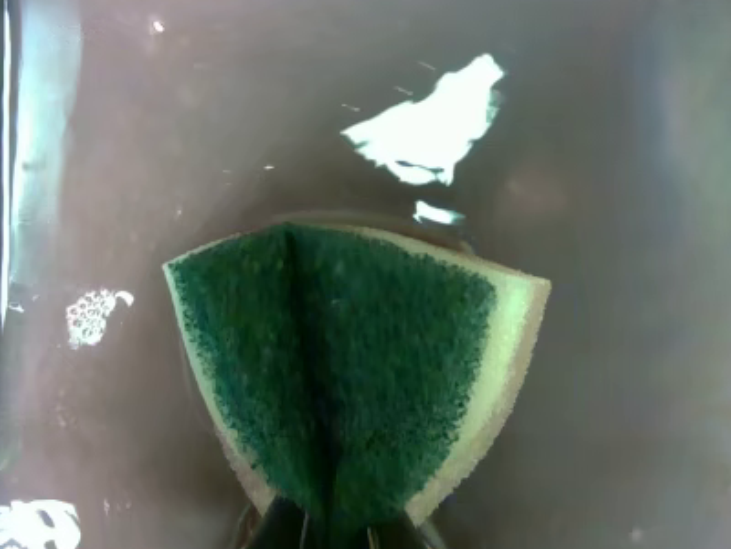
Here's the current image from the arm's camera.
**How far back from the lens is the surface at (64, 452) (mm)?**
Its depth is about 104 mm.

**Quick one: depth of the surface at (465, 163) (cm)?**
I'd estimate 10.2 cm.

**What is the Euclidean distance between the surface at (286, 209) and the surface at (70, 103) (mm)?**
Close to 41 mm.

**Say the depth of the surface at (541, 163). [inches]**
Looks like 4.0 in.

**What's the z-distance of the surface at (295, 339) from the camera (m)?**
About 0.089 m from the camera.

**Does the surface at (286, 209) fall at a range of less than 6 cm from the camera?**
No

